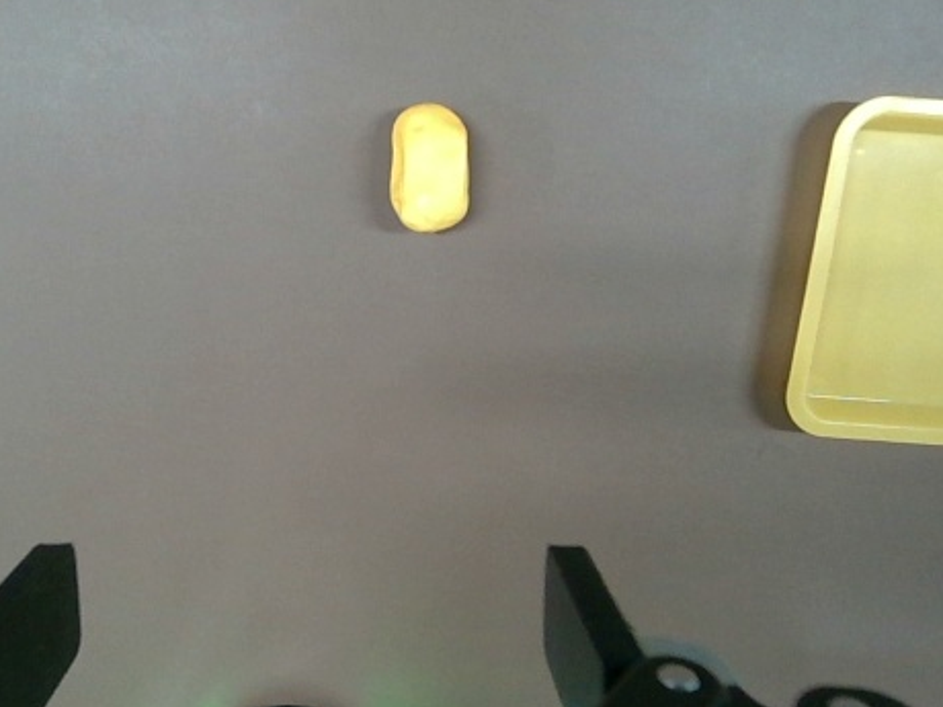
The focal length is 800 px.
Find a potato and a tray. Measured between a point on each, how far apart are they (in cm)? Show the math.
Potato: pixel (431, 169), depth ~ 55.5 cm
Tray: pixel (911, 269), depth ~ 60.1 cm
Gap across the image ~ 37.7 cm
Depth gap = 60.1 - 55.5 = 4.6 cm
Total distance = sqrt(gap across the image**2 + depth gap**2) = sqrt(37.7**2 + 4.6**2) = 38.0 cm
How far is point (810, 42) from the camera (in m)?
0.576
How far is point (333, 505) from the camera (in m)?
0.656
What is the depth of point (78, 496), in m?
0.662
